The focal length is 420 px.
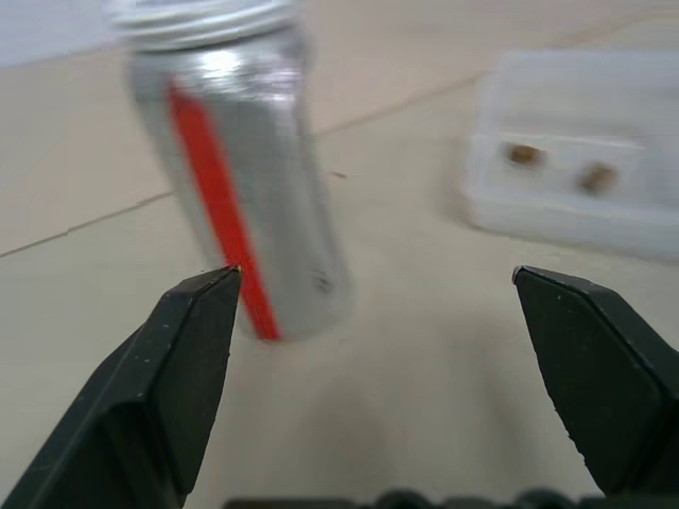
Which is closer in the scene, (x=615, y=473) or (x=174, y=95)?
(x=615, y=473)

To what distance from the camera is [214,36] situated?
9.8cm

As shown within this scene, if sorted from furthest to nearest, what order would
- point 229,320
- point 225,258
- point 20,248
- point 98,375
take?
point 20,248 > point 225,258 > point 229,320 > point 98,375

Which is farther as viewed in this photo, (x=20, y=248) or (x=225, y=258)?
(x=20, y=248)

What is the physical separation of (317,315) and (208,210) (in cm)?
5.4

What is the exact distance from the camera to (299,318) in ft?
0.486

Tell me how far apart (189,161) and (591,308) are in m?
0.102

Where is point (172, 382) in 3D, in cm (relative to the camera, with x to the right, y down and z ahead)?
(-2.5, 1.9, 6.4)

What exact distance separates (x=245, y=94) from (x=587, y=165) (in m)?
0.185

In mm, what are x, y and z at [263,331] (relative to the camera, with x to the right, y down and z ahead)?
(-27, 27, 151)

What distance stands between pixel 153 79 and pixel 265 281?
6.7cm

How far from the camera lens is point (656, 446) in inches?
2.42

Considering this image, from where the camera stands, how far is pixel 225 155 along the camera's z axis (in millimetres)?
113

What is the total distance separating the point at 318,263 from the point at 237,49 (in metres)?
0.070

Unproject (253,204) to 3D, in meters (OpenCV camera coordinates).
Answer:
(-0.025, -0.015, 0.123)

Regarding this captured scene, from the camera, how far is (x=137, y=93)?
10.6 cm

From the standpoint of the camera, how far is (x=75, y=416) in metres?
0.058

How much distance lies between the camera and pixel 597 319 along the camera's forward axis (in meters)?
0.072

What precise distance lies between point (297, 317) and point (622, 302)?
0.099 metres

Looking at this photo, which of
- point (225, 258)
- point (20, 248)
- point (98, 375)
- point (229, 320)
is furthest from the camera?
point (20, 248)

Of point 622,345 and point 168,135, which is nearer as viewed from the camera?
point 622,345

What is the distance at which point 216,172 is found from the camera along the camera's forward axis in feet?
0.381

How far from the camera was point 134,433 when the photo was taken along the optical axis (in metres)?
0.060
